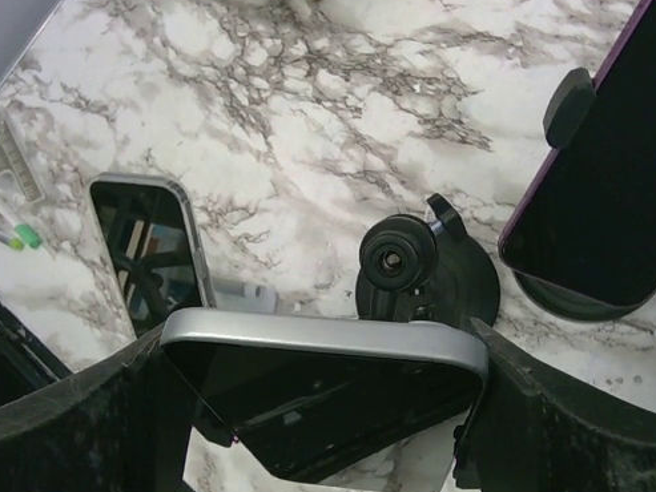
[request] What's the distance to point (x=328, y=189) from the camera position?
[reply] 47.1 cm
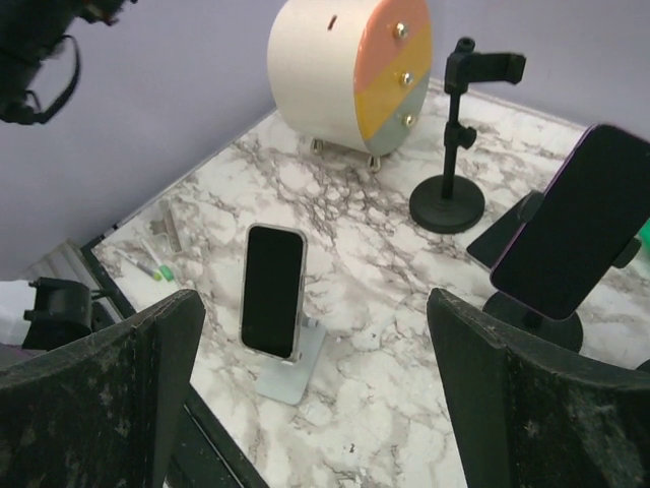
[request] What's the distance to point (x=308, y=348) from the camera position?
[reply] 51.8 cm
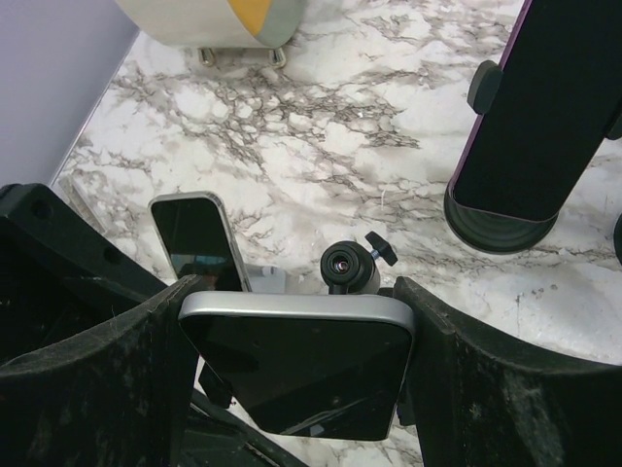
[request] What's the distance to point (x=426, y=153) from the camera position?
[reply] 45.1 cm
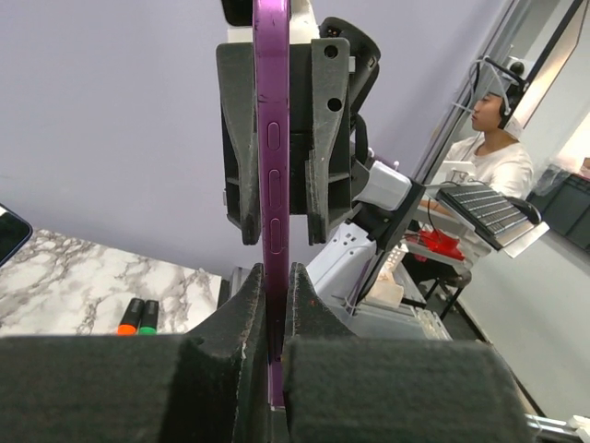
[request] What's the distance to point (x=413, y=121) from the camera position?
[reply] 69.8 cm
